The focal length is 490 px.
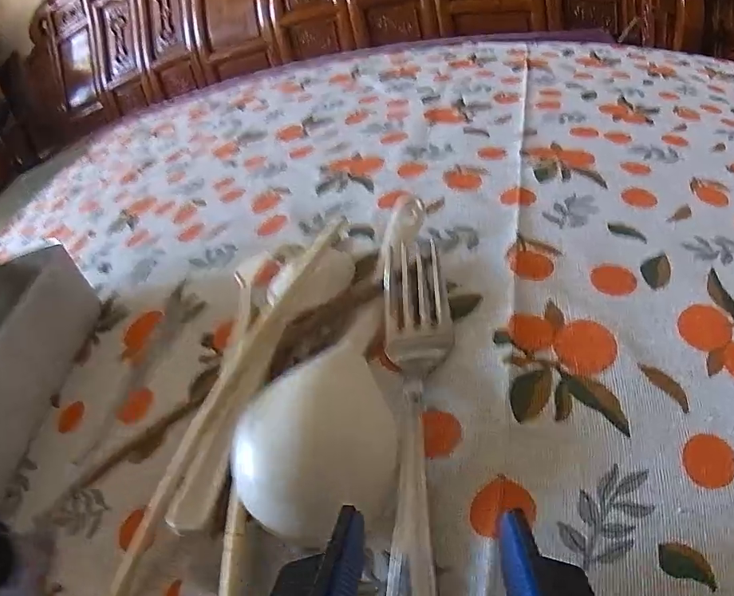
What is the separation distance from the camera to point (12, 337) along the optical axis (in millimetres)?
213

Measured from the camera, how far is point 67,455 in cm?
20.2

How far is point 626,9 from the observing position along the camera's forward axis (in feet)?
3.026

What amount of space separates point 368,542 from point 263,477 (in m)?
0.038

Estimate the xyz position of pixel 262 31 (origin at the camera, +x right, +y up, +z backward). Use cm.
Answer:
(-31.8, 78.1, -125.4)

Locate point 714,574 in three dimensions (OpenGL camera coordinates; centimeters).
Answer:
(9.9, -7.5, -9.8)

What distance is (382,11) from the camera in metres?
1.134

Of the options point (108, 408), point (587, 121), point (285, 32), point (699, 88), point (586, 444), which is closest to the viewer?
point (586, 444)

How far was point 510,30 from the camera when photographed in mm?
1059

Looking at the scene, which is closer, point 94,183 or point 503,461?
point 503,461

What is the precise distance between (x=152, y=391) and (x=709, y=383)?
0.783 feet

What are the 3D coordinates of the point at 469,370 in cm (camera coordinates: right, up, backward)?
(3.8, -2.7, -17.9)

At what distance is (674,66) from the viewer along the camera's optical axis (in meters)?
0.433

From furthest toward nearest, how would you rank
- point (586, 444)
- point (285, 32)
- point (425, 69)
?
point (285, 32) → point (425, 69) → point (586, 444)

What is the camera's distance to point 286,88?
0.578 m

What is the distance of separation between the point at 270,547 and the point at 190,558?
0.034m

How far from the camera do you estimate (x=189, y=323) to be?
248 millimetres

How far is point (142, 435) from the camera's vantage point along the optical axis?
0.197 metres

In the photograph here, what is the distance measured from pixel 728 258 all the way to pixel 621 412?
11.6cm

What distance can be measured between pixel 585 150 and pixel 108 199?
1.463 ft

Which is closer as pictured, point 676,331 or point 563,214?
point 676,331

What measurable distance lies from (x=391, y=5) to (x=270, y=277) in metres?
1.177

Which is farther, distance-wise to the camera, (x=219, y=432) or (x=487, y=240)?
(x=487, y=240)
